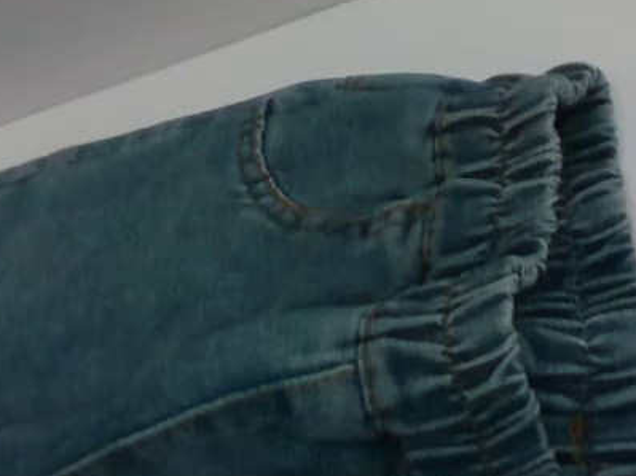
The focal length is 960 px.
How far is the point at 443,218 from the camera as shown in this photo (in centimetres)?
29.7

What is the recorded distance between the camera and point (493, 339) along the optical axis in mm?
242

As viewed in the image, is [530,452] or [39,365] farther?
[39,365]

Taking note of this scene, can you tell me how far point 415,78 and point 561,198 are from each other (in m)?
0.077

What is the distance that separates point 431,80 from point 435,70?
26 mm

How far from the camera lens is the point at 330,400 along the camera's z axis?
0.852 feet

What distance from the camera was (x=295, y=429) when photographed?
0.264 meters

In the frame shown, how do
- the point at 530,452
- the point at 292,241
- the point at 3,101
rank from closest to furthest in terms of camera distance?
the point at 530,452 → the point at 292,241 → the point at 3,101

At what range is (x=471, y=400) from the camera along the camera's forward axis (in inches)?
9.54

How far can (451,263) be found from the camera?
28.5 cm

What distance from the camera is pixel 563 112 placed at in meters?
0.306

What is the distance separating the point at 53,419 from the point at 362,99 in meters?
0.150

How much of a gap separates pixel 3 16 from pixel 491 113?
0.224 meters

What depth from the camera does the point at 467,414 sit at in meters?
0.242

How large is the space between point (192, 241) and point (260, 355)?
3.56 inches

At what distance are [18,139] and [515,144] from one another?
26.0 centimetres

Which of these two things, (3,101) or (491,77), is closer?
(491,77)

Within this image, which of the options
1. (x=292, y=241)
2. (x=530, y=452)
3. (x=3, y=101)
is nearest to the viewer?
(x=530, y=452)

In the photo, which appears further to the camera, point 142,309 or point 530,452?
point 142,309

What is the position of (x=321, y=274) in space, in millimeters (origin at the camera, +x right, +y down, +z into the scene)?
(1, 12, 313)

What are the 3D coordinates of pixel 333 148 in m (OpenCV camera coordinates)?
(0.006, -0.031, 0.341)

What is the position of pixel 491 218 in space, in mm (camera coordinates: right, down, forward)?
(52, -6, 286)

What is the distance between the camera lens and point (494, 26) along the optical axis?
1.171 feet
